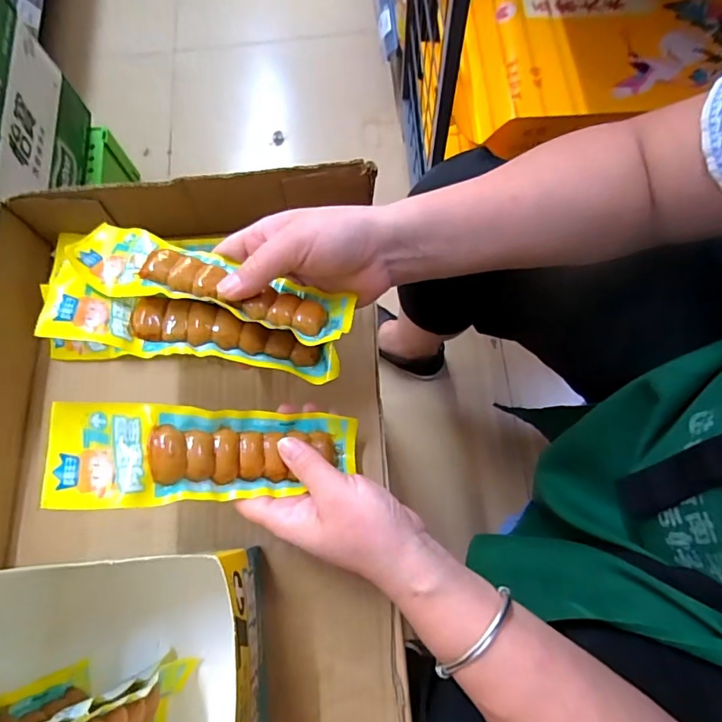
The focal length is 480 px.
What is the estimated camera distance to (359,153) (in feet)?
3.50

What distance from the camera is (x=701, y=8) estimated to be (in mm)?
587

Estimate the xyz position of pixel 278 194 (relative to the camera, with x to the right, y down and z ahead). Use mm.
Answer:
(-63, -128, 372)

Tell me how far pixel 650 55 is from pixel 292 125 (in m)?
0.69

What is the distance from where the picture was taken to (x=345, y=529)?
26.5 centimetres

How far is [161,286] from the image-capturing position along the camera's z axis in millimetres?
283

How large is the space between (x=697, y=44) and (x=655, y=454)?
0.51 meters

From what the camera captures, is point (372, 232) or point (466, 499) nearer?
point (372, 232)

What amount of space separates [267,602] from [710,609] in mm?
306

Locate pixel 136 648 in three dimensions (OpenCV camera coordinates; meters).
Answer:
(-0.150, 0.192, 0.324)

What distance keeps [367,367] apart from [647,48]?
0.54 m

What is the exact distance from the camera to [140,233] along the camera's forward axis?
31.5 cm

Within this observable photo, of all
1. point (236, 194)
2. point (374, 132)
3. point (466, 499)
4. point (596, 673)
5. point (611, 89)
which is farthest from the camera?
point (374, 132)

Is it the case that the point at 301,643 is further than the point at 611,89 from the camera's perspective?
No

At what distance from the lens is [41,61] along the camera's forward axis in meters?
0.77

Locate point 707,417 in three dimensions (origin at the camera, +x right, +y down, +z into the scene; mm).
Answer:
(259, 42, 362)

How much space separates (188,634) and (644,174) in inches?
17.13

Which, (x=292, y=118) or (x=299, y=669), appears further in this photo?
(x=292, y=118)

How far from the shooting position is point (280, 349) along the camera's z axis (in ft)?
1.00

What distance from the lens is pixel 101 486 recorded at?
25.8 centimetres

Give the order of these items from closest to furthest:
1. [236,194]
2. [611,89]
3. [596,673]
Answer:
[596,673]
[236,194]
[611,89]

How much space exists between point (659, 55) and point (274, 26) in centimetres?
90.5

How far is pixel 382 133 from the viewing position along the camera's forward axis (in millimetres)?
1018
